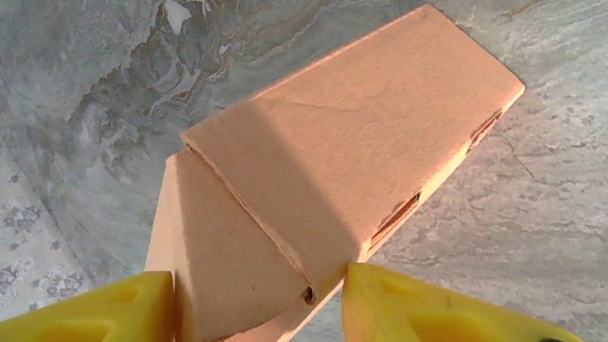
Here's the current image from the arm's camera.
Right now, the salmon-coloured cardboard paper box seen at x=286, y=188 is 21 mm from the gripper tips.
